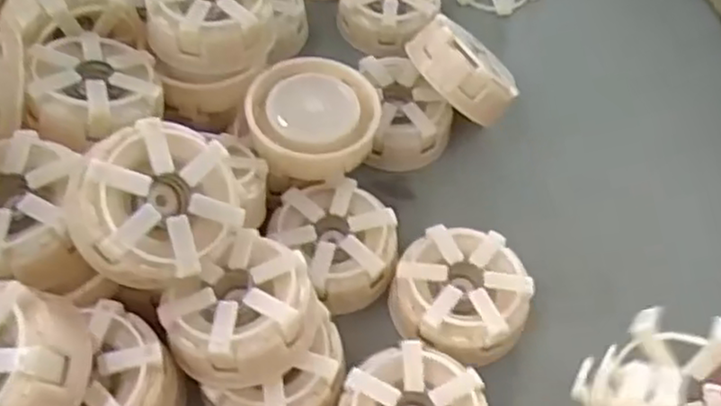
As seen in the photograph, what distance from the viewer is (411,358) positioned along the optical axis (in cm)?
30.1

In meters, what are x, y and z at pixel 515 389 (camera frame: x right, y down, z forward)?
(0.069, 0.083, 0.322)

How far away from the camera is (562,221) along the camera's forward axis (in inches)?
15.22

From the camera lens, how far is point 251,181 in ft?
1.055

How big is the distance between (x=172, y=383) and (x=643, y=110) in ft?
0.998

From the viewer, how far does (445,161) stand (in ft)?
1.283

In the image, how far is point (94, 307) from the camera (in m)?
0.278

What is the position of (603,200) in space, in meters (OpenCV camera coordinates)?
(0.134, -0.001, 0.396)

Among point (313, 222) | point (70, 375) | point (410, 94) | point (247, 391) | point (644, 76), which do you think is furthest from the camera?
point (644, 76)

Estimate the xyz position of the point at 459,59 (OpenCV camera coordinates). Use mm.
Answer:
(50, -71, 359)

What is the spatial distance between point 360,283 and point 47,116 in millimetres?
152

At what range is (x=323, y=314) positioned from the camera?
30.9cm

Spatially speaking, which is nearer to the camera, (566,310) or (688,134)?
(566,310)

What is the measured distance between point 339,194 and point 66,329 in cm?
14.0

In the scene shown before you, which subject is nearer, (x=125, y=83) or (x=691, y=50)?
(x=125, y=83)

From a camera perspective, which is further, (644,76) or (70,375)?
(644,76)

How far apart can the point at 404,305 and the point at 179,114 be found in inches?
5.74

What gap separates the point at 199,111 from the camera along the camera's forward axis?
359 mm

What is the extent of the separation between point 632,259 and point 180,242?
0.239 metres

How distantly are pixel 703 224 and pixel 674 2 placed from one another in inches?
6.19

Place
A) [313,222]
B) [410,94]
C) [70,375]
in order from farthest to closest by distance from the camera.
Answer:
[410,94] → [313,222] → [70,375]

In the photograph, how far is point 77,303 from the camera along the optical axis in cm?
27.1

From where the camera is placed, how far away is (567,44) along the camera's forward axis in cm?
44.3
